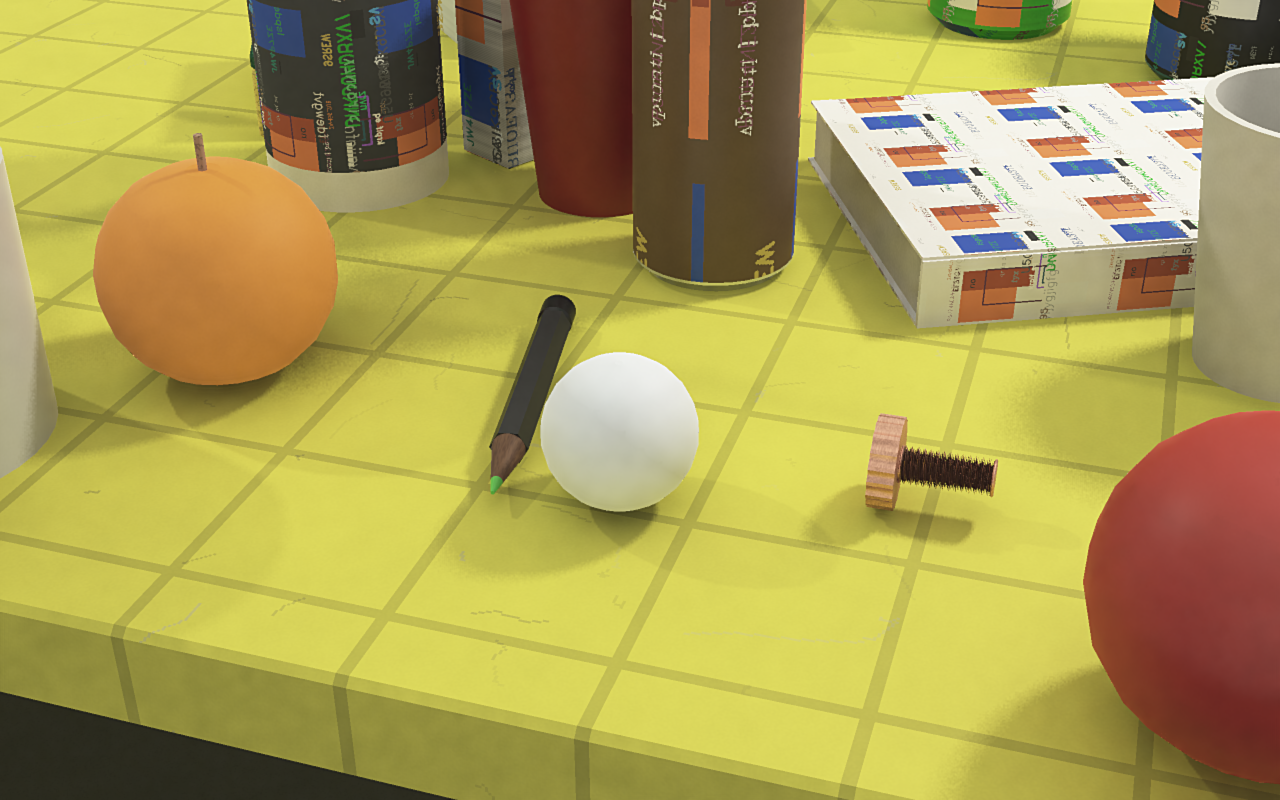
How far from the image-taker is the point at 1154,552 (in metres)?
0.304

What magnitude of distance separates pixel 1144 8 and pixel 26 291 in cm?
55.6

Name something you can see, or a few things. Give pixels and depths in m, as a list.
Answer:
- ball (619, 432): 0.385 m

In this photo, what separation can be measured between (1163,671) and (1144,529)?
2.7 centimetres

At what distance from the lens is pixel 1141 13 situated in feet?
2.515

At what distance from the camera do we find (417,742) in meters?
0.356

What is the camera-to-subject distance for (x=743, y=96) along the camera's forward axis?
47.9 cm

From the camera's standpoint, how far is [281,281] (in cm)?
43.6

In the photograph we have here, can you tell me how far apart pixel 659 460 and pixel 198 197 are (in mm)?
148

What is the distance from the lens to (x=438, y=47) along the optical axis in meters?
0.569

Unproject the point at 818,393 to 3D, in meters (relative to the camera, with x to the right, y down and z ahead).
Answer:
(0.051, -0.002, 0.460)

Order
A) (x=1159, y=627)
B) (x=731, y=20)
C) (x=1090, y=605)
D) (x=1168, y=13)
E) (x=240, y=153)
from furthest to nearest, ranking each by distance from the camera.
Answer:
1. (x=1168, y=13)
2. (x=240, y=153)
3. (x=731, y=20)
4. (x=1090, y=605)
5. (x=1159, y=627)

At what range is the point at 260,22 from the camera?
546mm

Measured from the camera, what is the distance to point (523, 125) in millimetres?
599

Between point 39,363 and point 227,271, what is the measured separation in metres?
0.058

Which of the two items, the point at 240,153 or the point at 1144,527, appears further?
the point at 240,153

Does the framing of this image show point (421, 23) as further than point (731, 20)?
Yes

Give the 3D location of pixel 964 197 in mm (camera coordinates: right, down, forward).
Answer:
(105, -66, 521)
